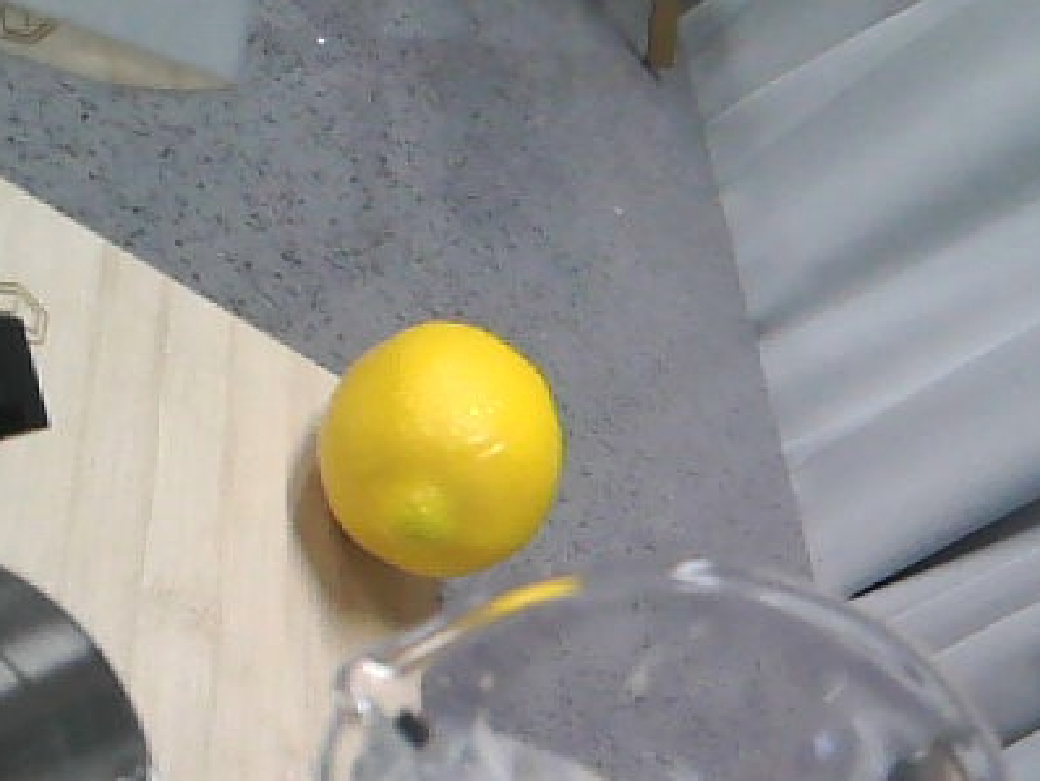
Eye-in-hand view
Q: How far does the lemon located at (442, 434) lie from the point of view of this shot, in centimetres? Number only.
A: 32.2
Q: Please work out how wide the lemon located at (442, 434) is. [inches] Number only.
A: 2.5
